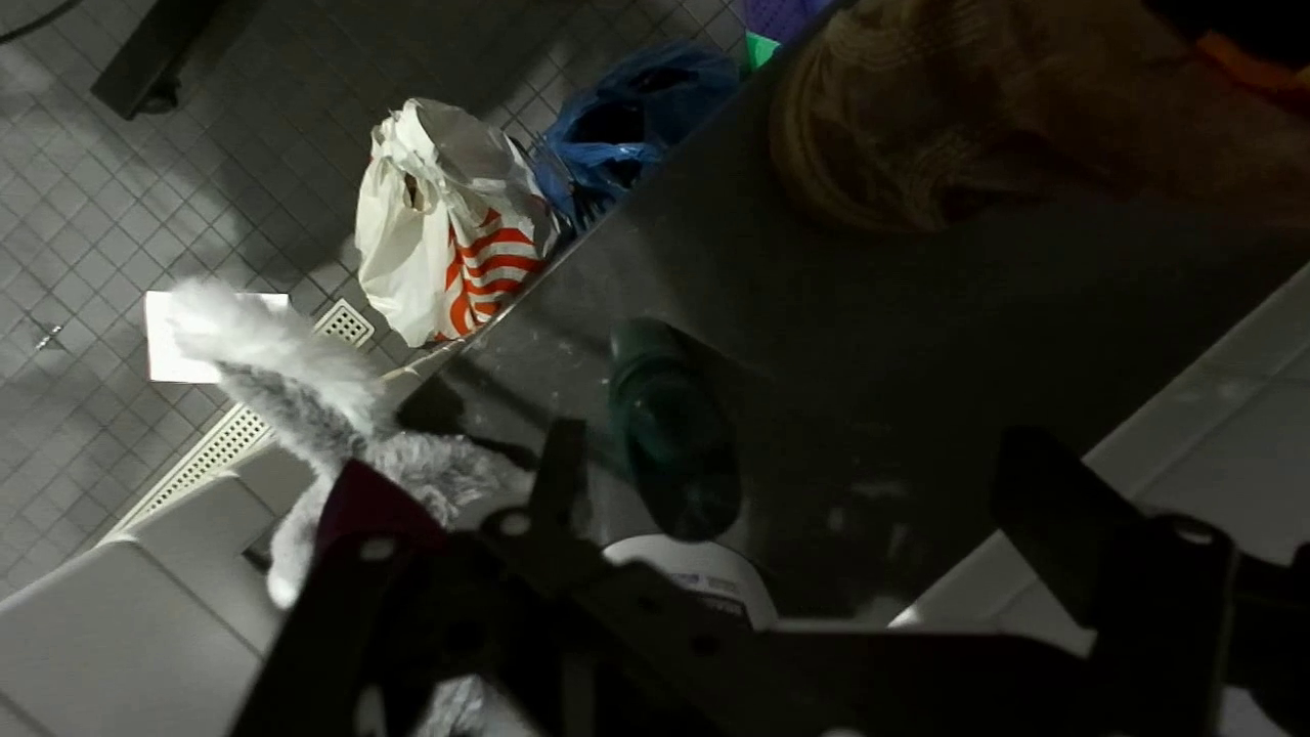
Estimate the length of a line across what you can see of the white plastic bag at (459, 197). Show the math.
Real size ≈ 30.0 cm
Edges: (362, 286), (515, 147)
Size in pixels = sqrt((515 - 362)^2 + (286 - 147)^2) = 207 px
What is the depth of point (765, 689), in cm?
7.4
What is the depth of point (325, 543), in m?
0.240
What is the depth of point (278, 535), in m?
0.271
